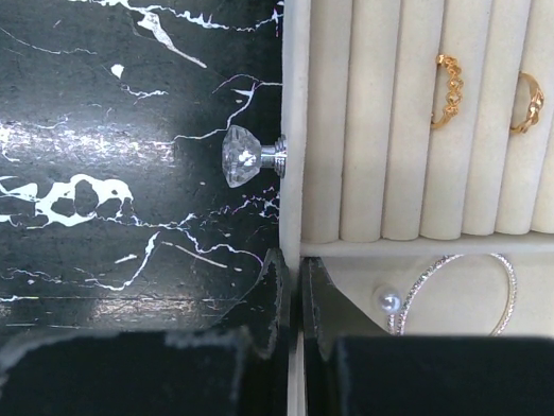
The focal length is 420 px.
> Tell me how far into the scene pixel (208,85) sits, measured from the camera. In m, please. Just the number.
0.199
> Pixel (155,255) is less than 0.14m from camera, true? Return a boolean.
False
> How far from the camera would you say pixel (474,20) is? In m, please. Just the number.
0.168
> Camera distance of pixel (117,271)? In m, please. Just the number.
0.216
> Estimate, in the real 3D scene, the distance from pixel (170,185) to pixel (17,236). In m, please. Just the number.
0.075
> Depth of pixel (17,236) from the viewer? In m, please. Just the number.
0.204
> Find out if pixel (280,61) is farther than 0.12m from the camera
Return a boolean.
True
> What is the Euclidean distance between pixel (208,85) and pixel (117,271)? In m, please. Just the number.
0.104
